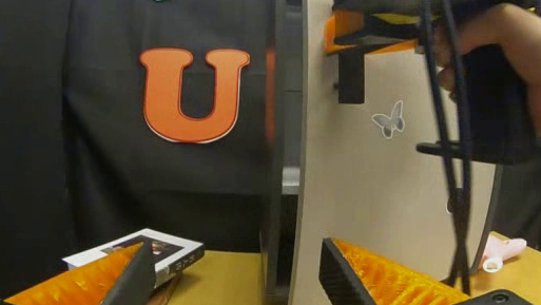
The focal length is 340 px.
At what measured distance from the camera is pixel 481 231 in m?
0.47

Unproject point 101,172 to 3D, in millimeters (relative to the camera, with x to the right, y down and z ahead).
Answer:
(-460, 78, 849)

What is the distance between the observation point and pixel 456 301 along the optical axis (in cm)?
9.6

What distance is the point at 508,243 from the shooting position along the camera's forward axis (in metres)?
0.65

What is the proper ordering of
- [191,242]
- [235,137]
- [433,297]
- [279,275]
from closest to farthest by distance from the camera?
[433,297] → [279,275] → [191,242] → [235,137]

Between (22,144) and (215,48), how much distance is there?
0.57m

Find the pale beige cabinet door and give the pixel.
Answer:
(361, 137)

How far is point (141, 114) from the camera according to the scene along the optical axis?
0.83 metres

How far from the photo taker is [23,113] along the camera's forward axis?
63.6cm

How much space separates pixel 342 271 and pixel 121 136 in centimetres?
82.4

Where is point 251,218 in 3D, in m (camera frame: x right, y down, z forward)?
(-0.048, 0.201, 0.875)

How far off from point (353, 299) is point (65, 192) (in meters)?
0.88

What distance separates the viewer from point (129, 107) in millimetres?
821

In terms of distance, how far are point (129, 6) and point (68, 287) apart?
3.048ft

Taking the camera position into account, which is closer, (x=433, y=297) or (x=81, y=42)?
(x=433, y=297)

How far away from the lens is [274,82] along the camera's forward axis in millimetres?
440

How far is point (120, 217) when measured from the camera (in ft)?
2.87

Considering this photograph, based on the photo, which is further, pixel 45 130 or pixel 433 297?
pixel 45 130
